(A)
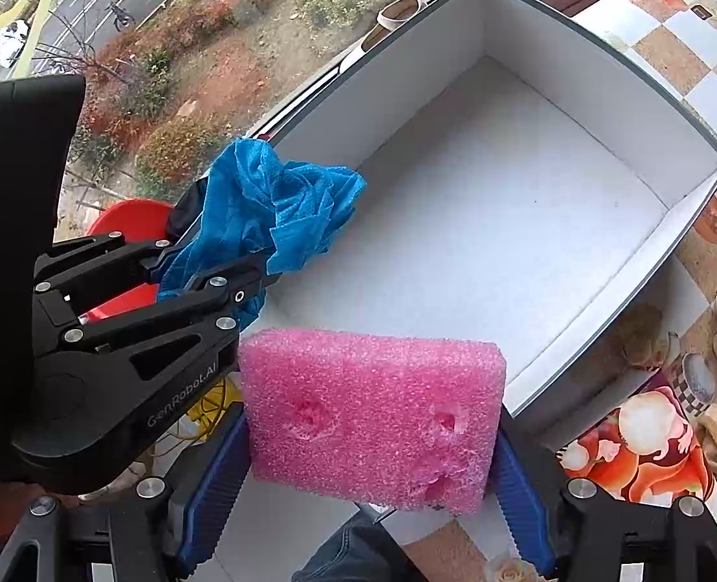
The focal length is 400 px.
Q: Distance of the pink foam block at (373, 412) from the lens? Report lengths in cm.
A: about 9.6 cm
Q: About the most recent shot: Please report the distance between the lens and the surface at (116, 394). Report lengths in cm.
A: about 9.3 cm
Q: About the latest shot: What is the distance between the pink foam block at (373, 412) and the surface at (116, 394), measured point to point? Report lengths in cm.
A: about 7.0 cm
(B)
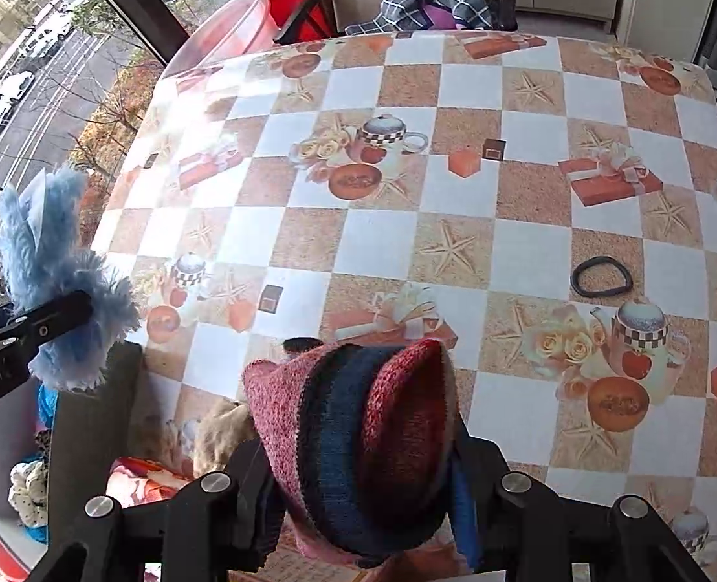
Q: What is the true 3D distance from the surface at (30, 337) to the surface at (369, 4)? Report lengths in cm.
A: about 99.0 cm
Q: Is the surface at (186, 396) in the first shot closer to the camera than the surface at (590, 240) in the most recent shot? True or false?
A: true
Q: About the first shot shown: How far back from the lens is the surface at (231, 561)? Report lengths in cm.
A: about 97.0 cm
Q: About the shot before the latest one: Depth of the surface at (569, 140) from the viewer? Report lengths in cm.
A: about 26.2 cm
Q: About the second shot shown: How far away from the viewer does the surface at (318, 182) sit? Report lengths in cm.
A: about 38.4 cm
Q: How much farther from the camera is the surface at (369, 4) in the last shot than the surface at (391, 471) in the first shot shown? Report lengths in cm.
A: 69.9 cm
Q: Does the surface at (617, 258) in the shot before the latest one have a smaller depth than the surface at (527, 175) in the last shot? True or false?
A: true
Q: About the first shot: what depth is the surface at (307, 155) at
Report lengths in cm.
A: about 25.8 cm
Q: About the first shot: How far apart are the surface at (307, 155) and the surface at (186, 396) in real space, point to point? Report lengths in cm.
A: about 19.2 cm
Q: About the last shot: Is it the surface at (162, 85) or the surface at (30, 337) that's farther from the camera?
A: the surface at (162, 85)
